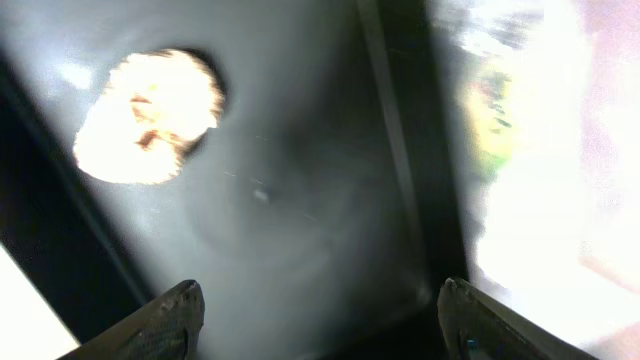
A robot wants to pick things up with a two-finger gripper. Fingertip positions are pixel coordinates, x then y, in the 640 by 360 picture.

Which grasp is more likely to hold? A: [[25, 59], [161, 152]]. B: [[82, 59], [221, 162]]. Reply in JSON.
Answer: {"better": "B", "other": "finger_hits_object"}

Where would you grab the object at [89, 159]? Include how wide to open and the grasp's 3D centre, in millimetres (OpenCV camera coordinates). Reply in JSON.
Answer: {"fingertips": [[89, 75], [212, 155]], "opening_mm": 61, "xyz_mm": [-77, -29, 150]}

